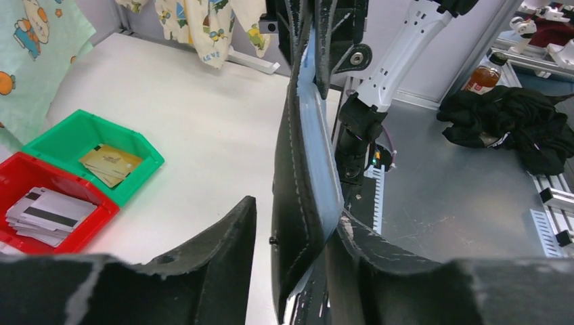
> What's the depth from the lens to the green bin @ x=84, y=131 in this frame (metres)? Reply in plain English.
Relative to the camera, the green bin @ x=84, y=131 sits at a depth of 0.557m.
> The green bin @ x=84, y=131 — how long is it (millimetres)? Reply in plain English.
The longest measurement of the green bin @ x=84, y=131 is around 183mm.
